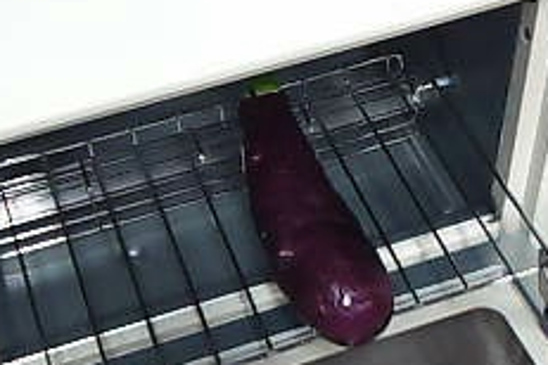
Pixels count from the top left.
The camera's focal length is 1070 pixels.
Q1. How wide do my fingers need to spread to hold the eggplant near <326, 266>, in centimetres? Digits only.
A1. 4.0

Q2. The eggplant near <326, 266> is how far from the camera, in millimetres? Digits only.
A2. 440

